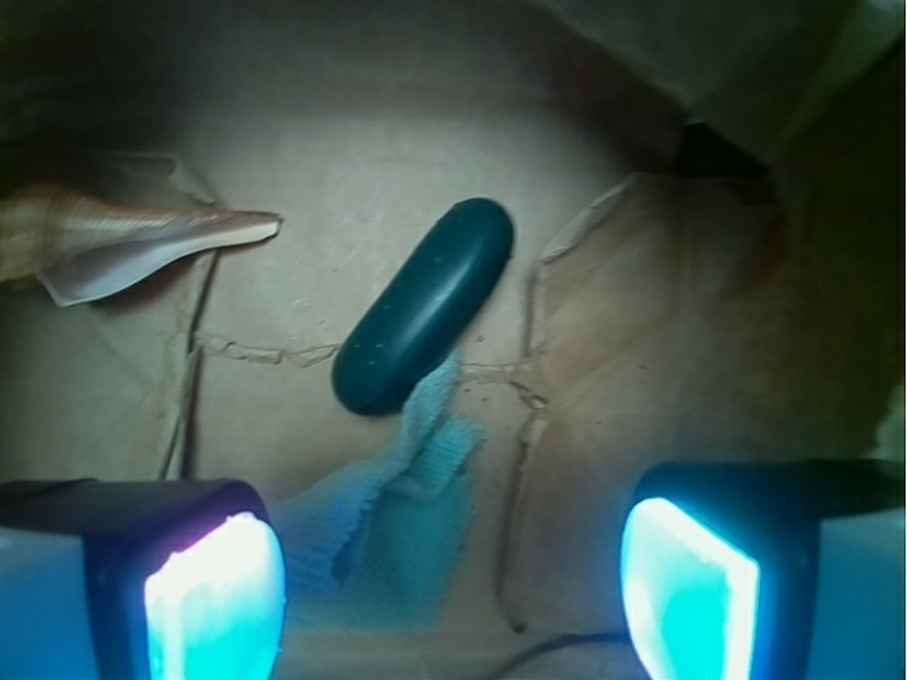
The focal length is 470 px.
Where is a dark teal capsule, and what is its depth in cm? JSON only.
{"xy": [425, 302], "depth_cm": 12.6}
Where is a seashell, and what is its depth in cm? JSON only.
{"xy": [126, 240], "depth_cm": 12.3}
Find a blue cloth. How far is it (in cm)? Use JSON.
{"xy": [404, 517], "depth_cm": 13.4}
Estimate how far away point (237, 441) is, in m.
0.142
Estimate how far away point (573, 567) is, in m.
0.147
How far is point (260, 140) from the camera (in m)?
0.139
